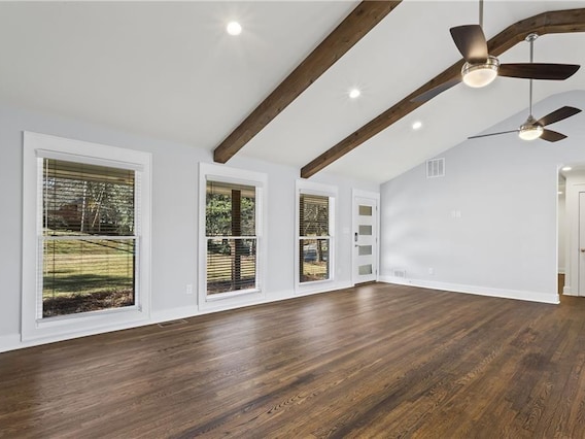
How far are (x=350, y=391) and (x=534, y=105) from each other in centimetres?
604

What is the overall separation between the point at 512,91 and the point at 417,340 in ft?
14.1

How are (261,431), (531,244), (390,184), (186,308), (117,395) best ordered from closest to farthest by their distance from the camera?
(261,431)
(117,395)
(186,308)
(531,244)
(390,184)

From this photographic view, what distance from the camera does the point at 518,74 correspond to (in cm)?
279

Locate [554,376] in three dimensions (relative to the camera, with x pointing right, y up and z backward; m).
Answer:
(2.26, -1.35, -2.72)

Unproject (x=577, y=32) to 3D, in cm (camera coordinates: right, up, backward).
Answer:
(319, 209, -353)

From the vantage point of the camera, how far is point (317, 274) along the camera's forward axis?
263 inches

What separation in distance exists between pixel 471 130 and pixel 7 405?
7.29 metres

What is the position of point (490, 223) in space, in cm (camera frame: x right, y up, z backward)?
(382, -7, -613)

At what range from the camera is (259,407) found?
2311 mm

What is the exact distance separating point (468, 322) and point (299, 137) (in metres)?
3.57

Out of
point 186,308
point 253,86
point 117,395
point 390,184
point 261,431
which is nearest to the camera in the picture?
point 261,431

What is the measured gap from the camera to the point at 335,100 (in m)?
4.32

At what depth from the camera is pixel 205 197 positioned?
483cm

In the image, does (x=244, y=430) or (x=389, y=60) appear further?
(x=389, y=60)

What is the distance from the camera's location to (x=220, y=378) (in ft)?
9.02

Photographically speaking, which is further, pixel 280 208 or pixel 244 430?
pixel 280 208

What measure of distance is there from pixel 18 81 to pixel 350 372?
4036mm

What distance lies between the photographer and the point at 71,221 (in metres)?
3.81

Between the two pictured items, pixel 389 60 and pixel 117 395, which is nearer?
pixel 117 395

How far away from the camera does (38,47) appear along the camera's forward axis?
2.85 m

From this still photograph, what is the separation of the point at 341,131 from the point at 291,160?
3.45 feet

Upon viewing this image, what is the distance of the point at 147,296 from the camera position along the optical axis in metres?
4.26
